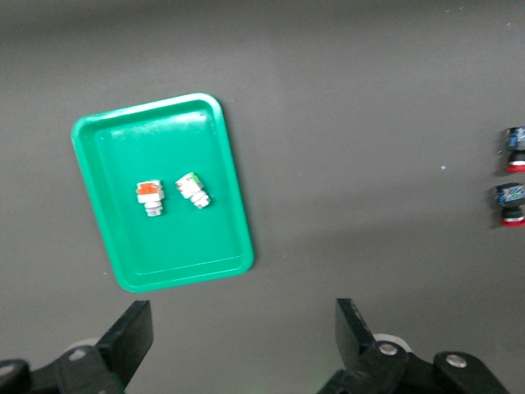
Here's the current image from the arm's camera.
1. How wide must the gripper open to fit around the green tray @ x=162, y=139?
Around 26.3 centimeters.
